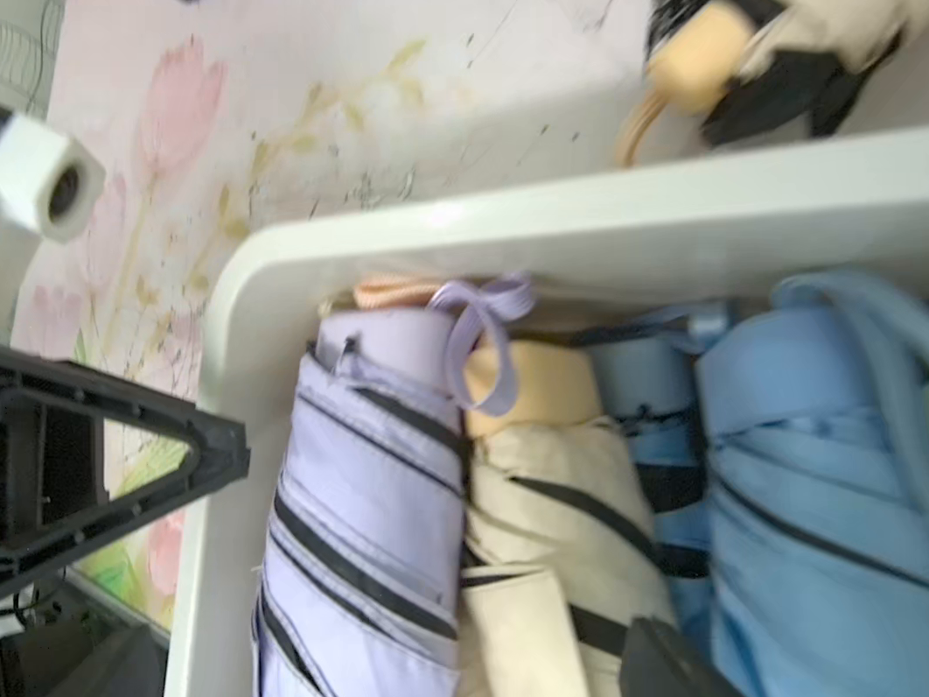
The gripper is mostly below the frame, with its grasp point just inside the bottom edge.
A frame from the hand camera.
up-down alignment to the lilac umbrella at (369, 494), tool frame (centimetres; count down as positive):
2
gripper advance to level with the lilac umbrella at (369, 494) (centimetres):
6
